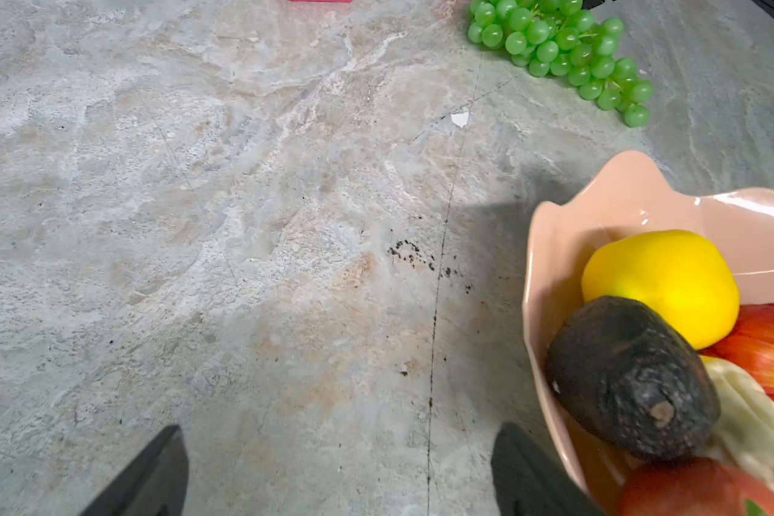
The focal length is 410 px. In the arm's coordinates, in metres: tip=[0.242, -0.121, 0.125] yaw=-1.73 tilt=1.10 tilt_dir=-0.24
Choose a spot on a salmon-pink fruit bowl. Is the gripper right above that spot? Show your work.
Salmon-pink fruit bowl: pixel (752, 221)
Spot straight below the gripper: (293, 484)
Gap right in the image ≈ 0.275 m
Gap up in the image ≈ 0.127 m
Image right, in the arm's axes = (cos(yaw), sin(yaw)) = (cos(-1.73), sin(-1.73)) = (-0.159, -0.987)
Image up, in the arm's axes = (-sin(yaw), cos(yaw)) = (0.987, -0.159)
Move = gap right · image right + gap up · image up = 0.275 · (-0.159, -0.987) + 0.127 · (0.987, -0.159) = (0.082, -0.292) m
New position = tip + move = (0.242, -0.121) + (0.082, -0.292) = (0.324, -0.413) m
Distance to move = √(0.082² + (-0.292)²) = 0.303 m
Lined up (within 0.02 m)? 0.303 ≥ 0.02, so no
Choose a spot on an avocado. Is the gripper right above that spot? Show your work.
Avocado: pixel (630, 383)
Spot straight below the gripper: (293, 484)
Gap right in the image ≈ 0.106 m
Gap up in the image ≈ 0.021 m
Image right, in the arm's axes = (cos(yaw), sin(yaw)) = (cos(-1.73), sin(-1.73)) = (-0.159, -0.987)
Image up, in the arm's axes = (-sin(yaw), cos(yaw)) = (0.987, -0.159)
Move = gap right · image right + gap up · image up = 0.106 · (-0.159, -0.987) + 0.021 · (0.987, -0.159) = (0.004, -0.108) m
New position = tip + move = (0.242, -0.121) + (0.004, -0.108) = (0.246, -0.229) m
Distance to move = √(0.004² + (-0.108)²) = 0.108 m
Lined up (within 0.02 m)? 0.108 ≥ 0.02, so no
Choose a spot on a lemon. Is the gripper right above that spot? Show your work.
Lemon: pixel (667, 269)
Spot straight below the gripper: (293, 484)
Gap right in the image ≈ 0.171 m
Gap up in the image ≈ 0.078 m
Image right, in the arm's axes = (cos(yaw), sin(yaw)) = (cos(-1.73), sin(-1.73)) = (-0.159, -0.987)
Image up, in the arm's axes = (-sin(yaw), cos(yaw)) = (0.987, -0.159)
Move = gap right · image right + gap up · image up = 0.171 · (-0.159, -0.987) + 0.078 · (0.987, -0.159) = (0.050, -0.181) m
New position = tip + move = (0.242, -0.121) + (0.050, -0.181) = (0.292, -0.302) m
Distance to move = √(0.050² + (-0.181)²) = 0.188 m
Lined up (within 0.02 m)? 0.188 ≥ 0.02, so no
